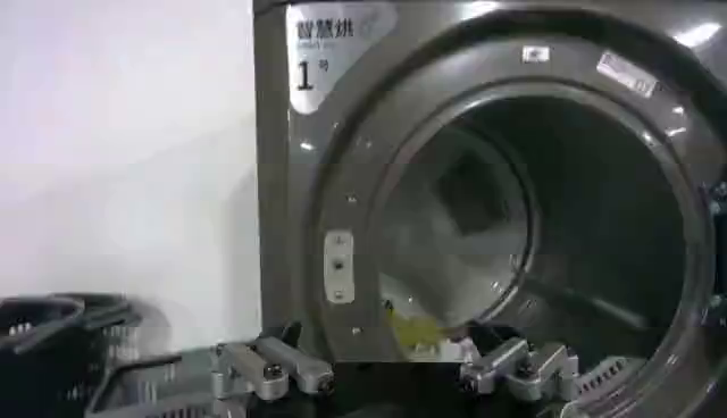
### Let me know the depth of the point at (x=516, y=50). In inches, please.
Approx. 6.2 in

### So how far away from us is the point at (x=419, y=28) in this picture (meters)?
Approx. 0.149 m

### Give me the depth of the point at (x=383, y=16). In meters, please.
Approx. 0.150 m

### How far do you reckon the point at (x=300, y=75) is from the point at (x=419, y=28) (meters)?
Approx. 0.051 m

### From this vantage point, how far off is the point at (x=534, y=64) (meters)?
Approx. 0.158 m

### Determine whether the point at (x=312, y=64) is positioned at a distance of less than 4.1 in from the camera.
No

